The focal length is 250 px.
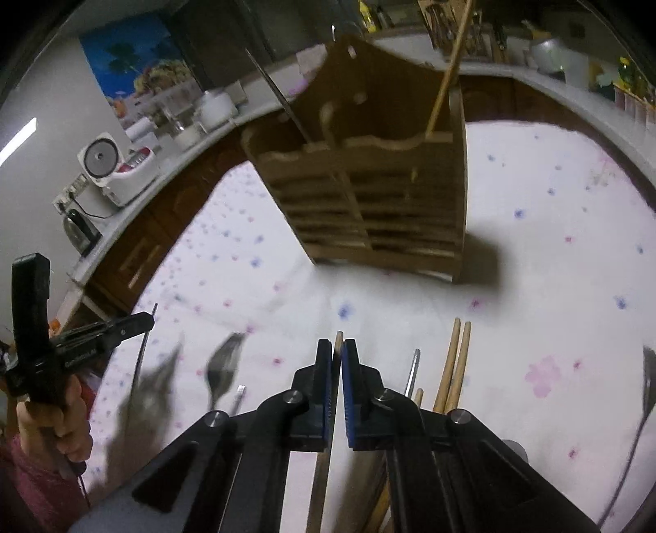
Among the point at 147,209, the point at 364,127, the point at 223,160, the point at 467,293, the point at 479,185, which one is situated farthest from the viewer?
the point at 223,160

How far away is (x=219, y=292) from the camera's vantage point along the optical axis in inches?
10.68

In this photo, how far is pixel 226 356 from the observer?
0.210m

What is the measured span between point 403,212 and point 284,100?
144 mm

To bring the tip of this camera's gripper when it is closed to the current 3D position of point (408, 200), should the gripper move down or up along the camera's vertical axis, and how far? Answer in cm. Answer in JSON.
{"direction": "up", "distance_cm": 8.6}

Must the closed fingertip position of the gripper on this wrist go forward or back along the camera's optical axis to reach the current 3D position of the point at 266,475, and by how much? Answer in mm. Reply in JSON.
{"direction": "back", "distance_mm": 82}

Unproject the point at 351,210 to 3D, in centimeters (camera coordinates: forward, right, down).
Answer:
(17.4, 1.3, -5.0)

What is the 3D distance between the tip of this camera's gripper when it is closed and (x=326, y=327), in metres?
0.069

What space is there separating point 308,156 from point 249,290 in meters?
0.158

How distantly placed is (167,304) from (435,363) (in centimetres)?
33.5

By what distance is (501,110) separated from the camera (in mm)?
716

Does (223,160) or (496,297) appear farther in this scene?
(223,160)

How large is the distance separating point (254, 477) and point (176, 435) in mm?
203

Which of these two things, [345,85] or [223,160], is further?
[223,160]

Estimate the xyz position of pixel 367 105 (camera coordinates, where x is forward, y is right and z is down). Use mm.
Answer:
(151, 25, -128)

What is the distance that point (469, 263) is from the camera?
0.189 metres

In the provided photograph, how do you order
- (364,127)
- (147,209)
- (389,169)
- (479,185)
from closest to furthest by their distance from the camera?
(389,169)
(364,127)
(479,185)
(147,209)

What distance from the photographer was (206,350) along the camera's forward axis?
222mm

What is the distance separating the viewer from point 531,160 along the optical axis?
24.0 centimetres

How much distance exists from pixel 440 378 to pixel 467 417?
8.5 centimetres

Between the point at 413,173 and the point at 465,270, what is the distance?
101 mm

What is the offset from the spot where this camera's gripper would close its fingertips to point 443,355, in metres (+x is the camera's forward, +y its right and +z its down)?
(0.025, 0.073, 0.014)

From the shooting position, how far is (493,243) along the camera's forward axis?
0.192m

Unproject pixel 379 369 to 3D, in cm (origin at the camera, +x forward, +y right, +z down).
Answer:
(16.3, 3.2, 6.0)

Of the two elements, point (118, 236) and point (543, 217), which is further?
point (118, 236)

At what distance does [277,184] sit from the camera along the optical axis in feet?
0.589

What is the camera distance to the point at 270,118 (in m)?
1.092
